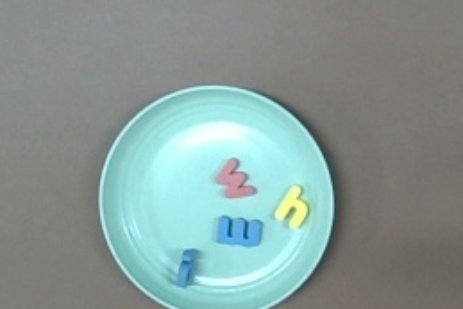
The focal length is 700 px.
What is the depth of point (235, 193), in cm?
60.1
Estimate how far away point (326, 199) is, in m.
0.580
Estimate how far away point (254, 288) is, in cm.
60.3
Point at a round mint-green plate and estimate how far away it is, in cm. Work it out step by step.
Pixel: (172, 181)
Endpoints: (101, 202), (333, 202)
Span in the image = 333 − 101 = 232 px
True span ≈ 19.8 cm
Depth = focal length × true span / span in the image = 700 × 19.8 / 232 = 59.7 cm
